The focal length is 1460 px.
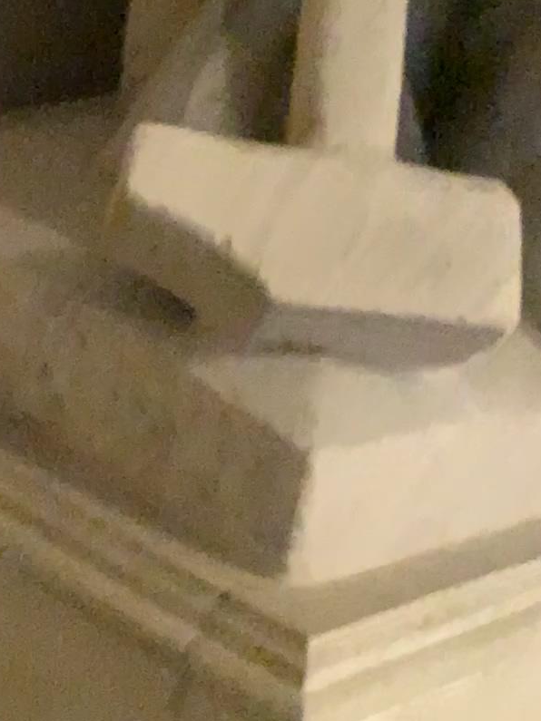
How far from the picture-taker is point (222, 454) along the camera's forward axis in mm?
1274

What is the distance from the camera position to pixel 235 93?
161 centimetres

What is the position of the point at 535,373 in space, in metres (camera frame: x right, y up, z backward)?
(0.26, -0.01, -1.46)

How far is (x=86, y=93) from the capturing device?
217 cm

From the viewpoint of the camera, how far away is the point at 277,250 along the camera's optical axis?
122 cm

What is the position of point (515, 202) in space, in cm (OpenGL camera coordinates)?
(26, 17, -157)

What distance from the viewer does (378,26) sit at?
1.32 m

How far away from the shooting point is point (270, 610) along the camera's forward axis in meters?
1.21

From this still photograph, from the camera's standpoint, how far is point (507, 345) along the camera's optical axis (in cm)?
142

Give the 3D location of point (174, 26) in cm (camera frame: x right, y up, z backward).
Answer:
(-11, 39, -169)

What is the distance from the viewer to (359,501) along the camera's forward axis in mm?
1267

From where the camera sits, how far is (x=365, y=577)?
50.6 inches
